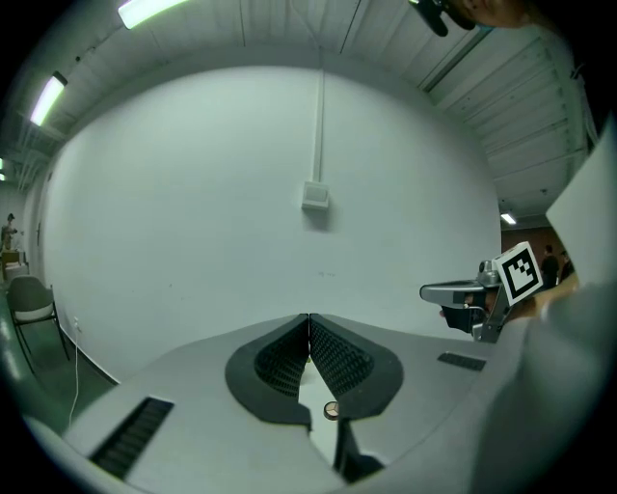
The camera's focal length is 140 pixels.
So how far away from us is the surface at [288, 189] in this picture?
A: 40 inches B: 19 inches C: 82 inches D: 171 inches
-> B
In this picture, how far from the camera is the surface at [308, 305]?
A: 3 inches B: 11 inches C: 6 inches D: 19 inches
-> D
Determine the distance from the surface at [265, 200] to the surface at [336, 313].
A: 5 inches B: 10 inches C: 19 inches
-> C
